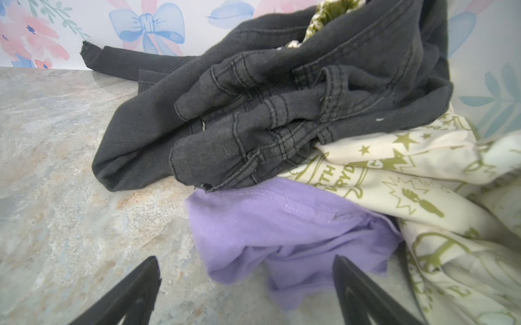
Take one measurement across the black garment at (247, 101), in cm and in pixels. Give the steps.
Physical size ≈ 37.3 cm
Endpoints: (109, 123), (448, 71)
Apparent size = √((448 - 109)² + (123 - 71)²) = 343 px
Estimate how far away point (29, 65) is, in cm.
41.2
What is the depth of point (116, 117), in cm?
21.0
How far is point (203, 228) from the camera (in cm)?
12.7
